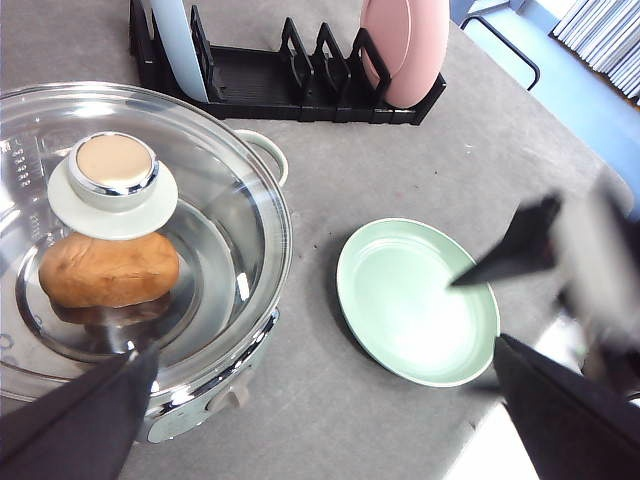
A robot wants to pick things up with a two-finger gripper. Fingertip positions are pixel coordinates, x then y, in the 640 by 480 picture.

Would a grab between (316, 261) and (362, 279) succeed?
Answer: Yes

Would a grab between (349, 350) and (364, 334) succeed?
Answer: Yes

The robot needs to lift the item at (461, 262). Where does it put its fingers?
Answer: [[329, 245], [361, 264]]

